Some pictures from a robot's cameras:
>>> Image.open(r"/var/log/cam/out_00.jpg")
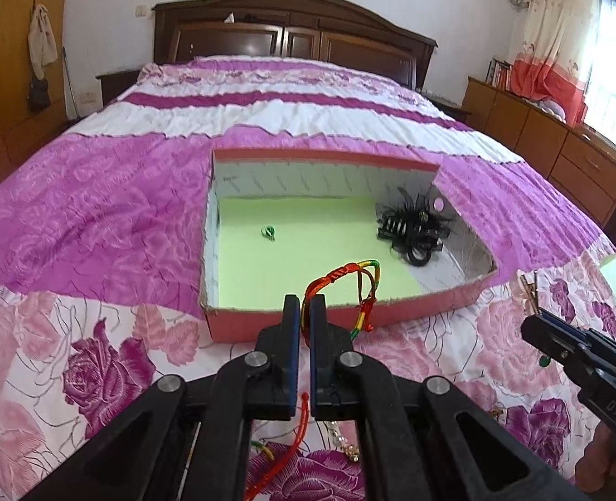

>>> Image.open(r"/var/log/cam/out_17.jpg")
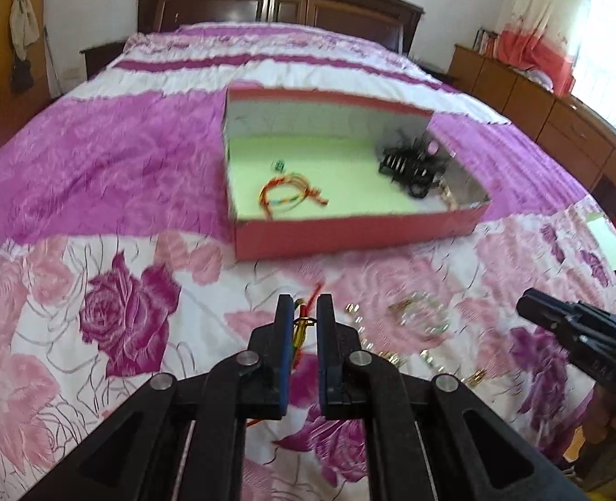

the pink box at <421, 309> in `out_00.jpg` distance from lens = 0.225m
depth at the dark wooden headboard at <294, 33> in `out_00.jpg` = 1.416m
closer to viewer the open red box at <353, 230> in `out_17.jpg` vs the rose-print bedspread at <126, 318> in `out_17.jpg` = the rose-print bedspread
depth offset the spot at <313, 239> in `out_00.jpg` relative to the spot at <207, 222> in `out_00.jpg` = 0.075m
